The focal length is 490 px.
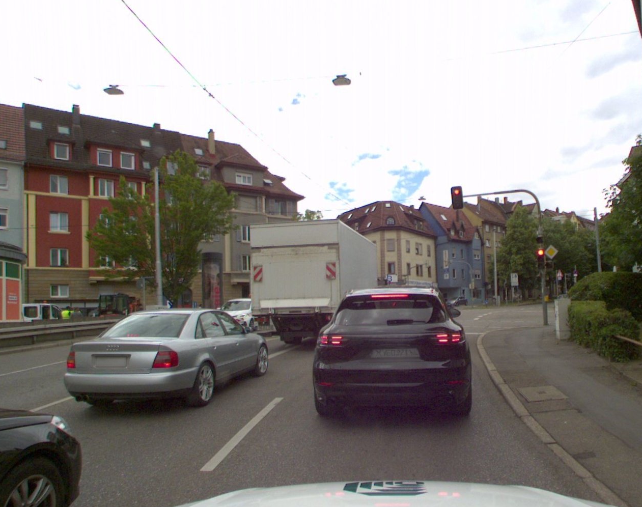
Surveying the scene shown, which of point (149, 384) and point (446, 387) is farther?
point (149, 384)

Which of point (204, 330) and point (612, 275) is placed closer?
point (204, 330)

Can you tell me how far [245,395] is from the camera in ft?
25.3

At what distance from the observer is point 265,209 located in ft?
190

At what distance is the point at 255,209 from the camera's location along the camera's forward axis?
57242mm

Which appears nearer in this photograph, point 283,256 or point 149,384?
point 149,384

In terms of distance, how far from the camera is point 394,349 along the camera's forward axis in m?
5.51

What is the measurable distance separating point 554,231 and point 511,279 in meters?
11.9

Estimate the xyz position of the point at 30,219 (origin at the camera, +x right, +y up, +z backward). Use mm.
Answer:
(-24867, 2707, -46790)

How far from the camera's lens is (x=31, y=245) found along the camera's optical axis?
4651 centimetres

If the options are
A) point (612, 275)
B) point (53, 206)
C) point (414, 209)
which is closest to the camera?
point (612, 275)

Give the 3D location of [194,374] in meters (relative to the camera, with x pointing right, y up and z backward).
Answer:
(-1.65, -1.62, -6.74)

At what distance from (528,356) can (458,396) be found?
519cm

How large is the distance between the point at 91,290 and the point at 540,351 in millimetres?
45934

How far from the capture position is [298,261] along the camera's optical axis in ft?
44.9

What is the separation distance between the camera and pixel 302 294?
13565mm

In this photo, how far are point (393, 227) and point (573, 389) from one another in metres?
63.0

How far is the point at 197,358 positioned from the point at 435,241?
73683 millimetres

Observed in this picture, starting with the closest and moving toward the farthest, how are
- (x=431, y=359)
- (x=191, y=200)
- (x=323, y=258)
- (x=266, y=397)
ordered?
(x=431, y=359) < (x=266, y=397) < (x=323, y=258) < (x=191, y=200)

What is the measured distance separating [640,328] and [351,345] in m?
6.20

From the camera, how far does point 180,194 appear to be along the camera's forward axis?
29.1 m

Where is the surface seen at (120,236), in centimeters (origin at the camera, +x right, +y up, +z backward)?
(-1085, 79, -2900)

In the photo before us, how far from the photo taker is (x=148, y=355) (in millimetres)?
6498
